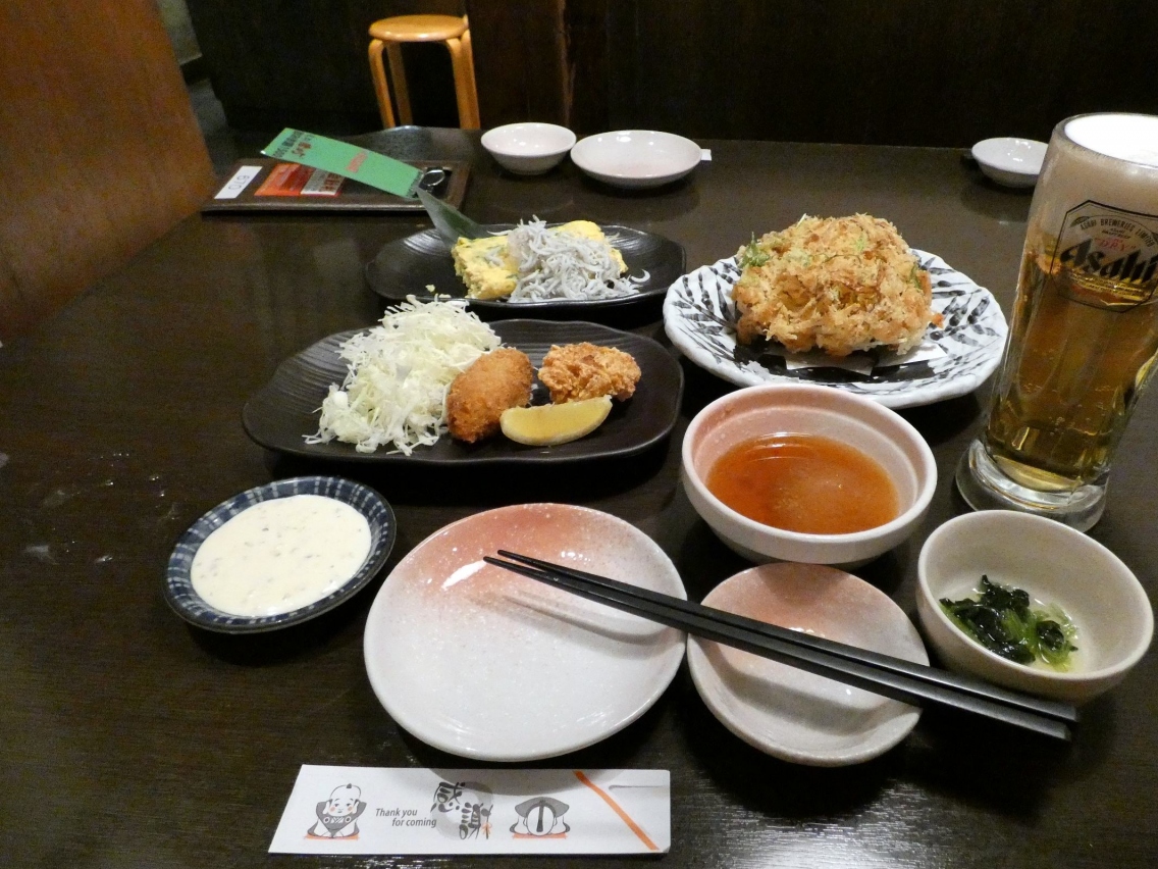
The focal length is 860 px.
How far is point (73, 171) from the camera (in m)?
0.70
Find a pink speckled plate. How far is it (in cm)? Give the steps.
Location: (520, 635)
Edges: (368, 664), (684, 596)
Size in pixels = sqrt((684 - 368)^2 + (664 - 596)^2) = 323 px
Physical size: about 12.2 cm
Depth = focal length * physical size / size in pixels = 860 * 12.2 / 323 = 32.5 cm
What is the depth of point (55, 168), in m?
0.68
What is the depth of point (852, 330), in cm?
45.6
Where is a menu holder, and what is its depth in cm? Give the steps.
Location: (325, 189)
Edges: (215, 191), (466, 186)
Size in pixels = sqrt((466 - 215)^2 + (191 - 186)^2) = 251 px
Physical size: about 20.9 cm
Depth = focal length * physical size / size in pixels = 860 * 20.9 / 251 = 71.6 cm
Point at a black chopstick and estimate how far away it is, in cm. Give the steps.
Location: (807, 650)
Edges: (489, 561), (1068, 722)
Size in pixels = sqrt((1068 - 489)^2 + (722 - 561)^2) = 601 px
Physical size: about 20.6 cm
Depth = focal length * physical size / size in pixels = 860 * 20.6 / 601 = 29.5 cm
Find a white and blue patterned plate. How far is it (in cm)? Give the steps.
Location: (855, 371)
Edges: (667, 329), (1001, 350)
Size in pixels = sqrt((1001 - 667)^2 + (350 - 329)^2) = 335 px
Physical size: about 18.4 cm
Depth = focal length * physical size / size in pixels = 860 * 18.4 / 335 = 47.2 cm
